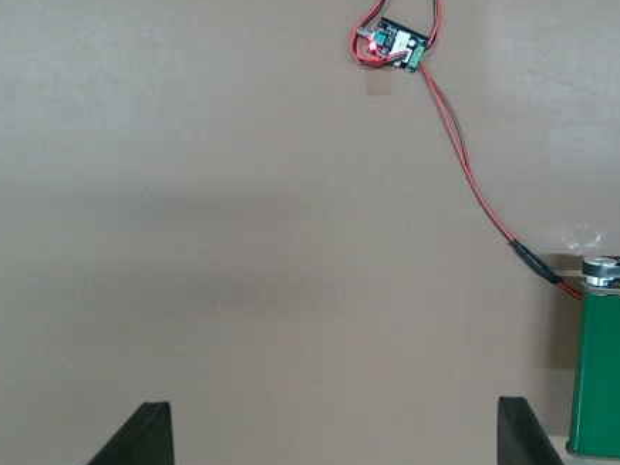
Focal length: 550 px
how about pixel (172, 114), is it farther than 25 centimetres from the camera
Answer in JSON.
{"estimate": true}
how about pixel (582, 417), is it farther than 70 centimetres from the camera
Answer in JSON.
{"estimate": false}
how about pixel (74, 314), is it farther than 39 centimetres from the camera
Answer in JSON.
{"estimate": true}
